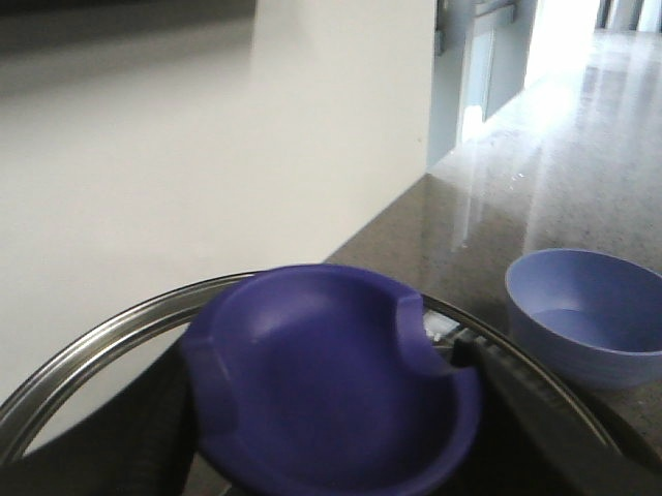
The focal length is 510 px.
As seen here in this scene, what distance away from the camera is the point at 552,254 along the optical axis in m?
0.514

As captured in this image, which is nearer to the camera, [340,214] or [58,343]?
[58,343]

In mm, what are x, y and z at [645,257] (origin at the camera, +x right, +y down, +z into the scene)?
(369, 36, 605)

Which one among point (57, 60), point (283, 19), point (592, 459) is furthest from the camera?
point (283, 19)

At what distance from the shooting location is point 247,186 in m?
0.450

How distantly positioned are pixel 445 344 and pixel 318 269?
8.6 centimetres

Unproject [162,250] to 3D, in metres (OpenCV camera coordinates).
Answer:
(-0.126, 0.017, 0.383)

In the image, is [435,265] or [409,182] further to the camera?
[409,182]

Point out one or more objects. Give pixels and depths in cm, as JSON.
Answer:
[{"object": "light-blue bowl", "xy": [590, 315], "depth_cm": 50.8}]

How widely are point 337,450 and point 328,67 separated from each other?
0.467m

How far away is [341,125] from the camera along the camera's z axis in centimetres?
56.1

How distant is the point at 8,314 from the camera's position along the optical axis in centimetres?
29.4

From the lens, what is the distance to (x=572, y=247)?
24.71 inches

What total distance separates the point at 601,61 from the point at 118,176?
1.601 m

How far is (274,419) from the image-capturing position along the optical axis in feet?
0.306

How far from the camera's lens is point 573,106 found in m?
1.132

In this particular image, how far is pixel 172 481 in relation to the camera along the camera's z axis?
0.088m

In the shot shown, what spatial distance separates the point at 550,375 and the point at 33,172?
288 mm
